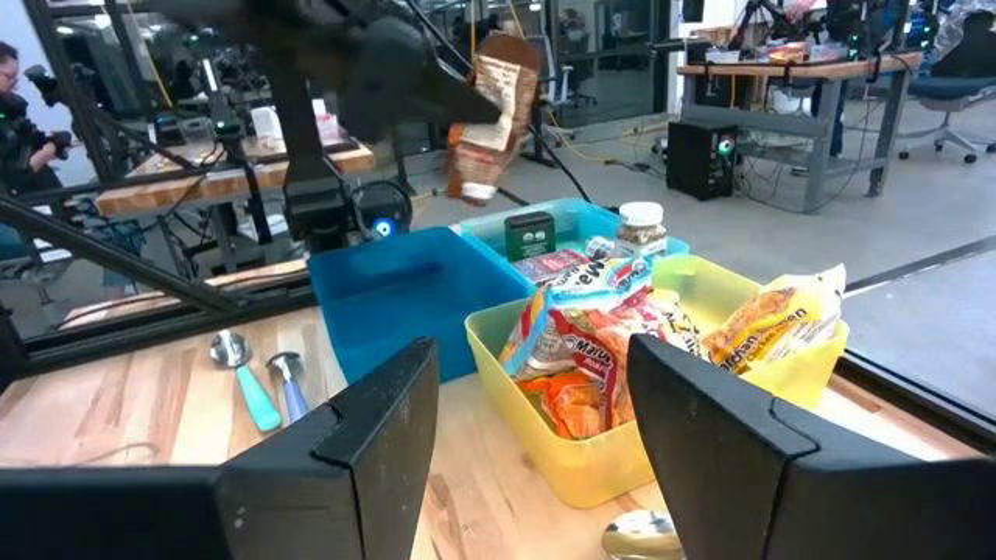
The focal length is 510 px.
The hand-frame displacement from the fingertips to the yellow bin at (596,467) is 5.3 centimetres right, 16.6 centimetres down and 15.7 centimetres forward.
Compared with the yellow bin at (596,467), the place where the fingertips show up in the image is higher.
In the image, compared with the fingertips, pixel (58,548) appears lower.
